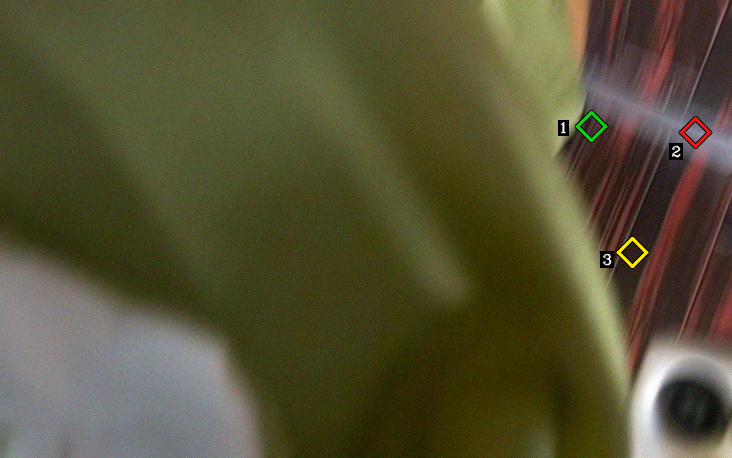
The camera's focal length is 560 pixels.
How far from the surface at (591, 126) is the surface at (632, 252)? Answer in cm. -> 19.2 centimetres
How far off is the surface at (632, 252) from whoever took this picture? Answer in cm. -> 69.9 centimetres
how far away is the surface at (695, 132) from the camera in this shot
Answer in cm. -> 72.0 centimetres
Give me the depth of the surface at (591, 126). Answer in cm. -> 78.5 centimetres
